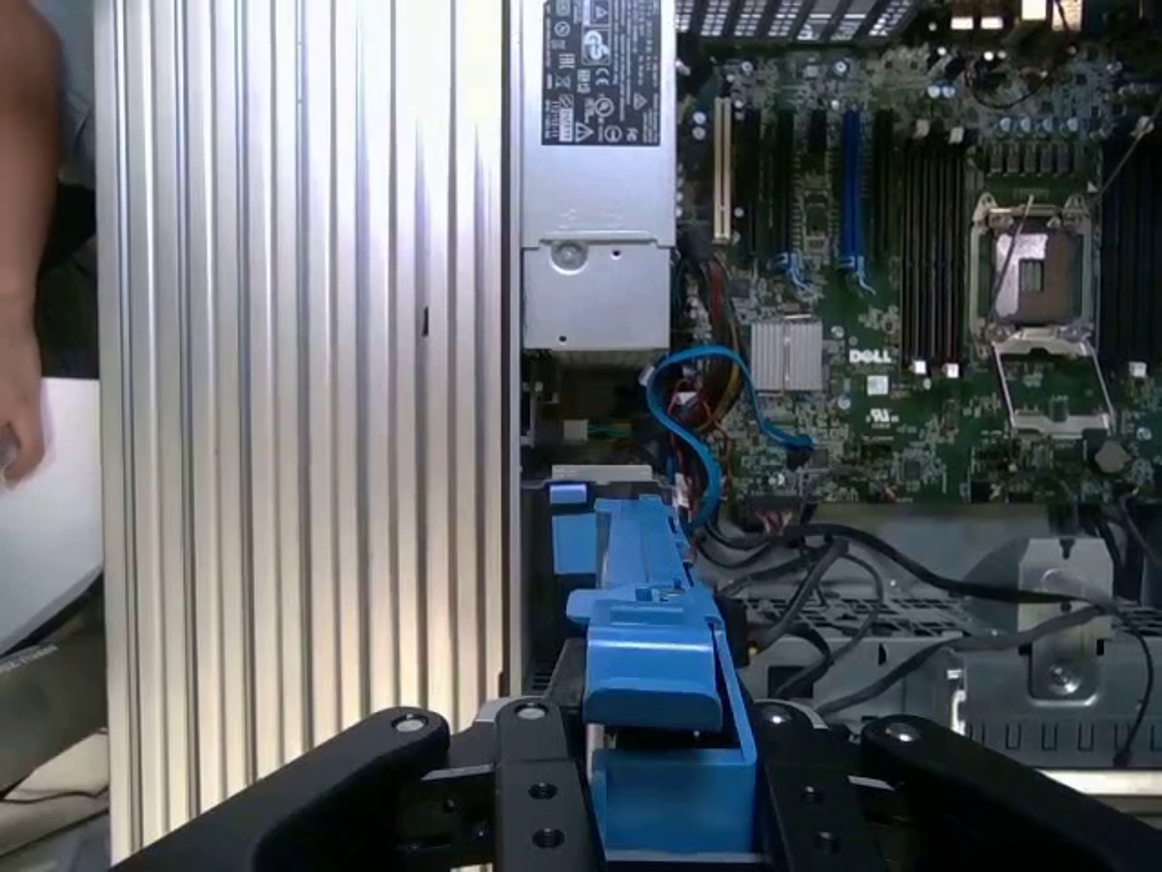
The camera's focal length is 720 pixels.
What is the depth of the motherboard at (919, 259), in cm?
44.4
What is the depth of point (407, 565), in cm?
46.7
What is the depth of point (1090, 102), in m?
0.437
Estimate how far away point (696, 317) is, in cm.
43.2
